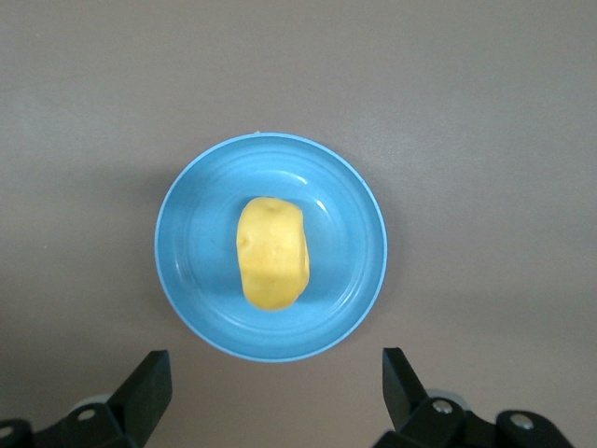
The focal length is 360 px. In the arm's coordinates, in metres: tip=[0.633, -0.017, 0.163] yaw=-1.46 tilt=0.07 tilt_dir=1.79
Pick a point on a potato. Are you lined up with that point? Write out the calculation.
Potato: at (271, 252)
Spot straight below the gripper: (295, 283)
Offset right in the picture ≈ -0.018 m
Offset up in the picture ≈ 0.025 m
Picture right, in the arm's axes = (cos(yaw), sin(yaw)) = (cos(-1.46), sin(-1.46)) = (0.111, -0.994)
Picture up, in the arm's axes = (-sin(yaw), cos(yaw)) = (0.994, 0.111)
Move = offset right × picture right + offset up × picture up = -0.018 × (0.111, -0.994) + 0.025 × (0.994, 0.111) = (0.023, 0.021) m
New position = tip + move = (0.633, -0.017) + (0.023, 0.021) = (0.656, 0.004) m
Distance to move = √(0.023² + 0.021²) = 0.031 m
Lined up (within 0.02 m)? 0.031 ≥ 0.02, so no
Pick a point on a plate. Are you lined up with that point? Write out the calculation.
Plate: at (187, 271)
Spot straight below the gripper: (295, 283)
Offset right in the picture ≈ -0.100 m
Offset up in the picture ≈ 0.000 m
Picture right, in the arm's axes = (cos(yaw), sin(yaw)) = (cos(-1.46), sin(-1.46)) = (0.111, -0.994)
Picture up, in the arm's axes = (-sin(yaw), cos(yaw)) = (0.994, 0.111)
Move = offset right × picture right + offset up × picture up = -0.100 × (0.111, -0.994) + 0.000 × (0.994, 0.111) = (-0.011, 0.099) m
New position = tip + move = (0.633, -0.017) + (-0.011, 0.099) = (0.622, 0.082) m
Distance to move = √((-0.011)² + 0.099²) = 0.100 m
Lined up (within 0.02 m)? 0.100 ≥ 0.02, so no
